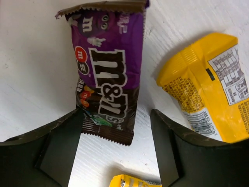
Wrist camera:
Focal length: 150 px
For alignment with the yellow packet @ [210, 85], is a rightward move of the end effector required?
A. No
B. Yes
B
